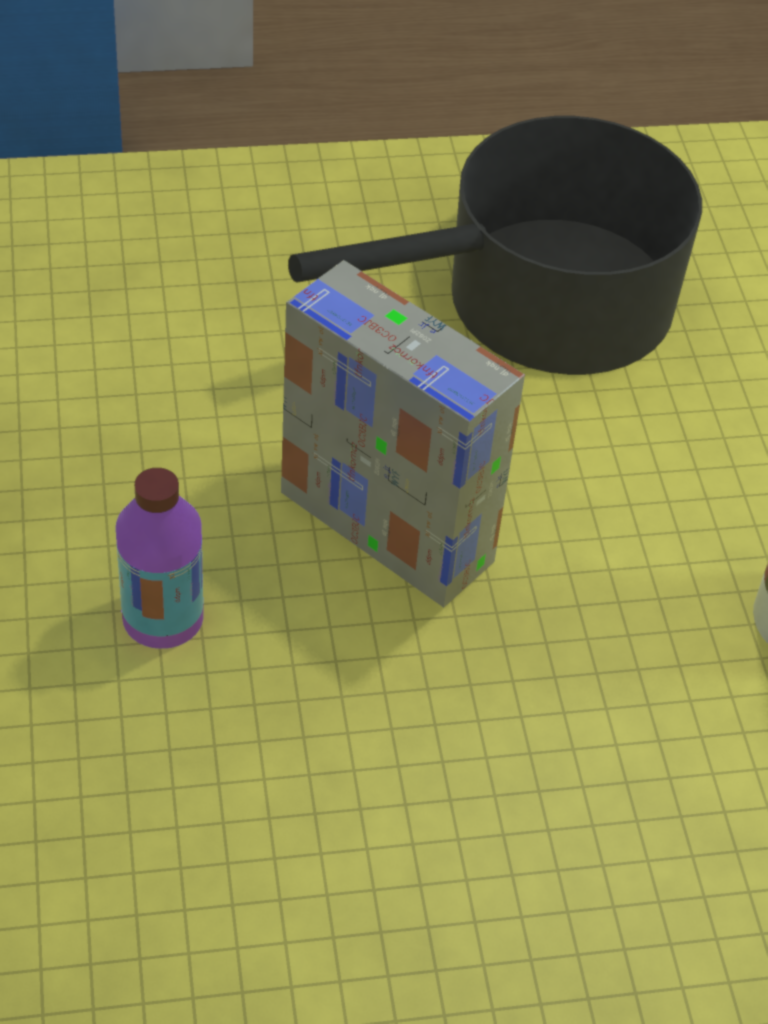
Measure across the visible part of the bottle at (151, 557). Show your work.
Actual size ≈ 5.7 cm
Edge pixels: (118, 559), (201, 556)
Size in pixels = √((201 - 118)² + (559 - 556)²) = 83 px
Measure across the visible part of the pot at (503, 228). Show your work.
Actual size ≈ 19.3 cm
Edge pixels: (467, 327), (544, 117)
Size in pixels = √((544 - 467)² + (327 - 117)²) = 224 px
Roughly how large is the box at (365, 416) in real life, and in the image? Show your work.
Actual size ≈ 18.8 cm
Edge pixels: (284, 365), (503, 503)
Size in pixels = √((503 - 284)² + (503 - 365)²) = 259 px
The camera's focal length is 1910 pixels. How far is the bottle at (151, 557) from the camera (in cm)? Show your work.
Distance from the camera = focal length · actual size / size in pixels = 1910 · 5.7 / 83 = 131.2 cm
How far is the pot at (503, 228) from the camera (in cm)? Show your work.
Distance from the camera = focal length · actual size / size in pixels = 1910 · 19.3 / 224 = 164.6 cm
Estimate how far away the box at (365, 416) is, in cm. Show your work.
Distance from the camera = focal length · actual size / size in pixels = 1910 · 18.8 / 259 = 138.6 cm
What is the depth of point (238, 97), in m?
2.931
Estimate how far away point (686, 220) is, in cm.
160.4
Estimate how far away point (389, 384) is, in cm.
130.3
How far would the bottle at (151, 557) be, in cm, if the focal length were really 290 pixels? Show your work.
Distance from the camera = focal length · actual size / size in pixels = 290 · 5.7 / 83 = 19.9 cm
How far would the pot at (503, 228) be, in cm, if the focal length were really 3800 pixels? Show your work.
Distance from the camera = focal length · actual size / size in pixels = 3800 · 19.3 / 224 = 327.4 cm
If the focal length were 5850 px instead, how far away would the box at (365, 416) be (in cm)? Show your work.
Distance from the camera = focal length · actual size / size in pixels = 5850 · 18.8 / 259 = 424.6 cm
